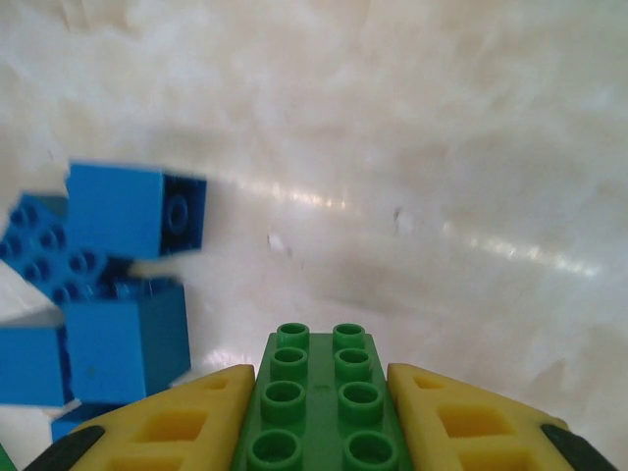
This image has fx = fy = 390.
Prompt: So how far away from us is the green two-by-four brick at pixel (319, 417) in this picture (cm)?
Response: 7.8 centimetres

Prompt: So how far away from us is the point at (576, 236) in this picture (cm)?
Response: 13.5 centimetres

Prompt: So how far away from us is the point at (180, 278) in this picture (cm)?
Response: 16.7 centimetres

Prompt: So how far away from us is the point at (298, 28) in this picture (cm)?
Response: 14.9 centimetres

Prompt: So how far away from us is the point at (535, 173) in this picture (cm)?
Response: 13.6 centimetres

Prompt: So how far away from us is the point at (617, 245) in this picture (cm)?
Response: 13.3 centimetres

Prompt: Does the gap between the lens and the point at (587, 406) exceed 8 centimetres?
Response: Yes

